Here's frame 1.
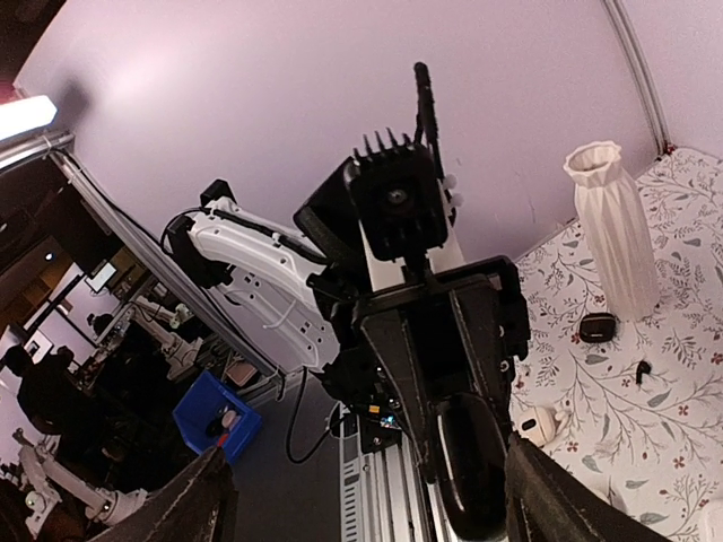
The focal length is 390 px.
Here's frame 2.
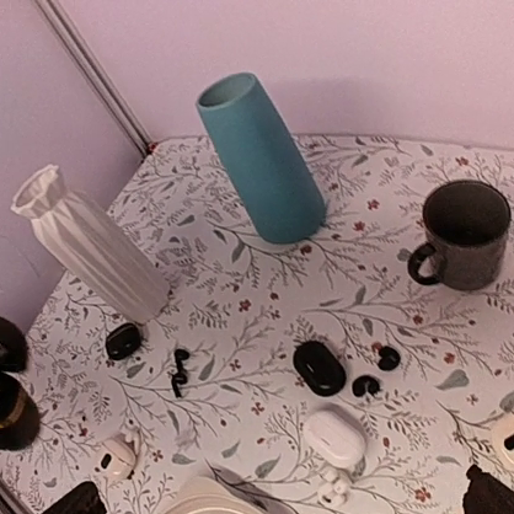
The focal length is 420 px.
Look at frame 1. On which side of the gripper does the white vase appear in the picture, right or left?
Right
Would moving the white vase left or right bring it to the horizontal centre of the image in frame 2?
Right
